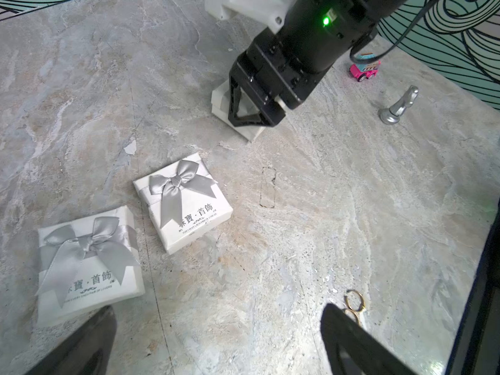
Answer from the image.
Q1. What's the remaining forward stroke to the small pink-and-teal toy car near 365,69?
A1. 34.9 cm

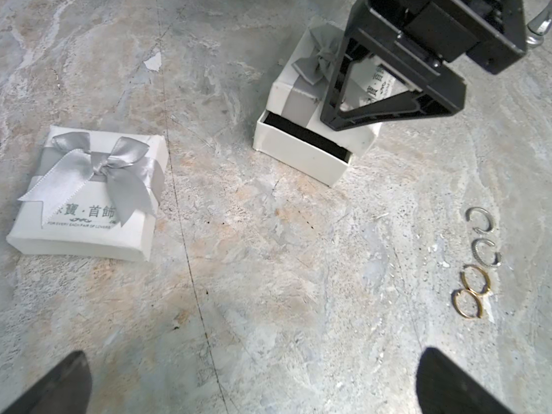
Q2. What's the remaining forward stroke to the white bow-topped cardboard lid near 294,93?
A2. 16.2 cm

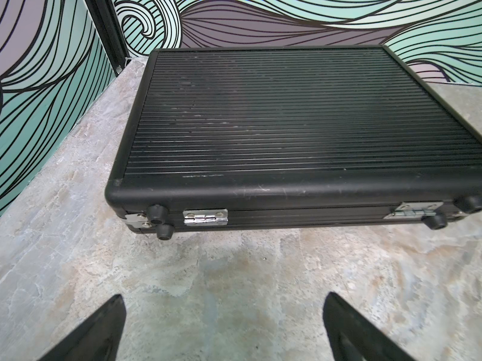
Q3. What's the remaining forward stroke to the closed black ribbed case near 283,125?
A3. 11.8 cm

